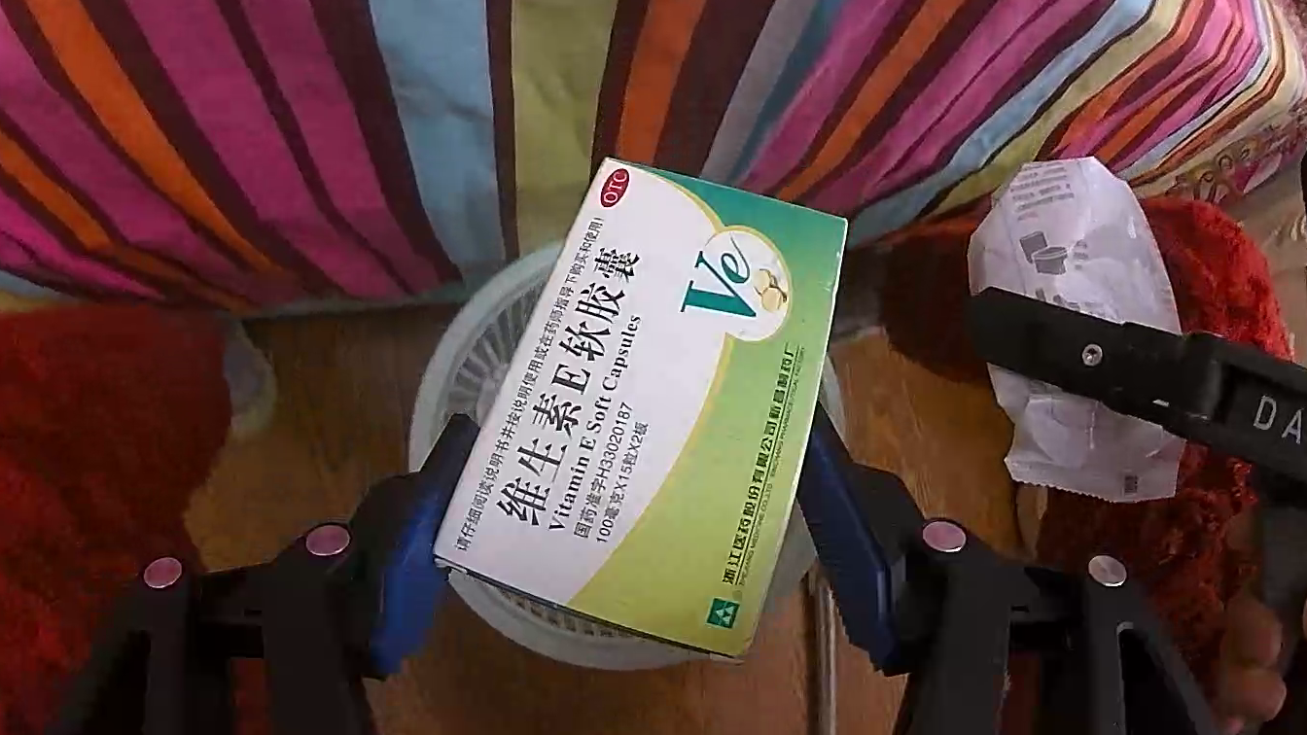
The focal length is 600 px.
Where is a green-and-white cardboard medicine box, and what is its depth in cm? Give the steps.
Pixel: (646, 398)
Edge pixels: (513, 354), (804, 448)
Size in pixels = √((804 - 513)² + (448 - 354)²) = 306 px
Real size ≈ 4.9 cm
Distance from the camera = focal length × real size / size in pixels = 600 × 4.9 / 306 = 9.6 cm
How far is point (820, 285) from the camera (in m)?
0.103
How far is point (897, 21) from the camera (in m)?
0.174
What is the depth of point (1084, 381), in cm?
10.6
